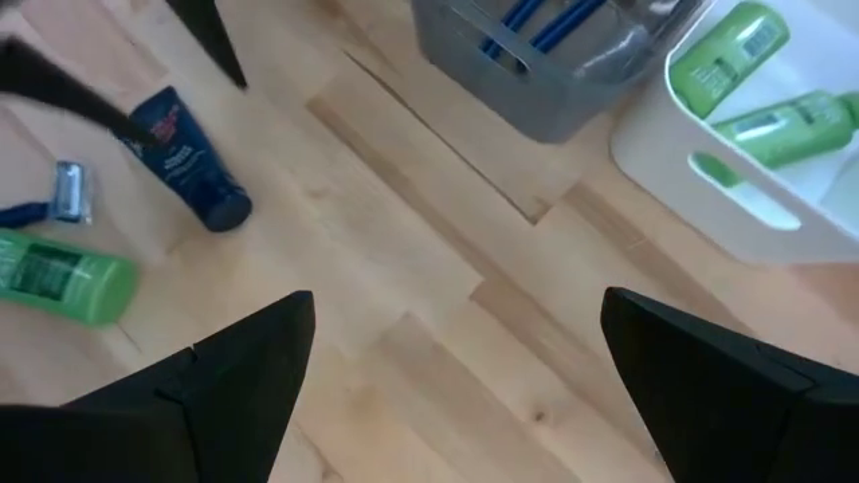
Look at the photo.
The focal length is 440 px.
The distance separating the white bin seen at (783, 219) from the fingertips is 19.4 cm.
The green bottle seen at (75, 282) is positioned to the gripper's left.
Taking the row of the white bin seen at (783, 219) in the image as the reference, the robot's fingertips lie below it.
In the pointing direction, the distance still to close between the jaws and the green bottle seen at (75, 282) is 10.6 cm.
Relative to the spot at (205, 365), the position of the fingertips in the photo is higher.
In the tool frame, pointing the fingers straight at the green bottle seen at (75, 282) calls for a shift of 19.3 cm left and 4.4 cm down.
